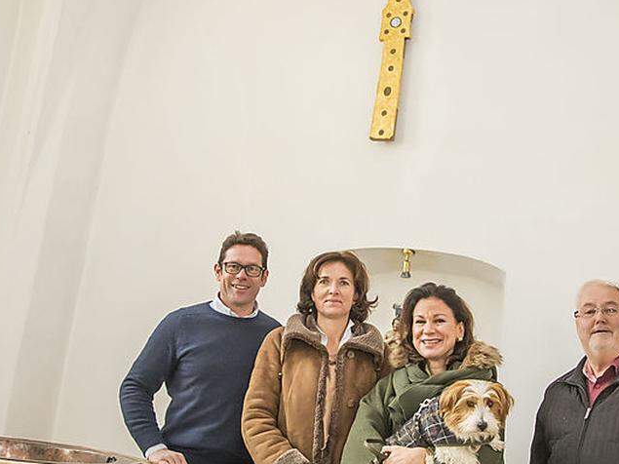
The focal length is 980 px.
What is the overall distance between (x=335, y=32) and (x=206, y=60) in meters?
0.77

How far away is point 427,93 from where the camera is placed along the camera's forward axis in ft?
16.0

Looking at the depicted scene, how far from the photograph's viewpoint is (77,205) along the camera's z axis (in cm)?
538

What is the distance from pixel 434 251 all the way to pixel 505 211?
1.27 feet

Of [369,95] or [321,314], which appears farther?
[369,95]

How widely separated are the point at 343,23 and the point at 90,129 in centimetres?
152

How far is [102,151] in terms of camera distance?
18.2 ft

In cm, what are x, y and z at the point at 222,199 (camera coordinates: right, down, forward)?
(-46, -17, 519)

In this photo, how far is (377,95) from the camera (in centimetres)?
492

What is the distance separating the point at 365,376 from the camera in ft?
11.0

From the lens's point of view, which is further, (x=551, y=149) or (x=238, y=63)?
(x=238, y=63)

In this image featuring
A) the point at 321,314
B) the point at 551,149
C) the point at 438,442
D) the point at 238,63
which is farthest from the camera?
the point at 238,63

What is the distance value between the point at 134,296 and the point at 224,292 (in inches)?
58.0

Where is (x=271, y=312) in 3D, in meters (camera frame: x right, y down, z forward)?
(-0.19, 0.40, 4.85)

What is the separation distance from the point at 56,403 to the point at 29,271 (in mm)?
713

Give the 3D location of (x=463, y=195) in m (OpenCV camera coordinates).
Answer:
(0.74, -0.18, 4.65)

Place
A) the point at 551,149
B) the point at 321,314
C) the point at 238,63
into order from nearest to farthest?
the point at 321,314 < the point at 551,149 < the point at 238,63

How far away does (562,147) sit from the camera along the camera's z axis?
451cm

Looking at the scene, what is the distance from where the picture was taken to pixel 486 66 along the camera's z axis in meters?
4.80

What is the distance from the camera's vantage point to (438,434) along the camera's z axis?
2879 mm

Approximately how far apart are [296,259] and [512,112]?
1.29 metres

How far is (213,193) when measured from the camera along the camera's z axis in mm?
5214

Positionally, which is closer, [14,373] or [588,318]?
[588,318]
